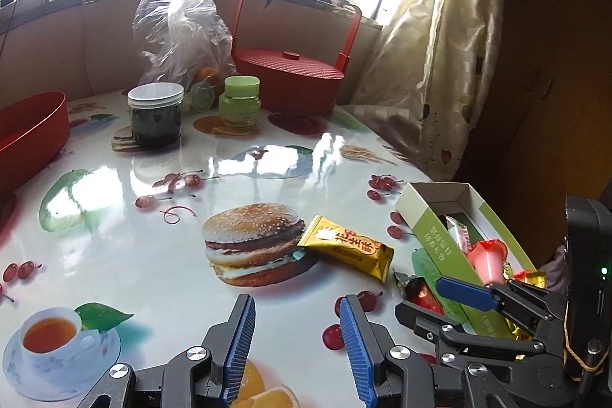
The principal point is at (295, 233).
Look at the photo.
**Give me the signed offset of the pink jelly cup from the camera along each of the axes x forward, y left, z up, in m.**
(0.204, -0.189, -0.027)

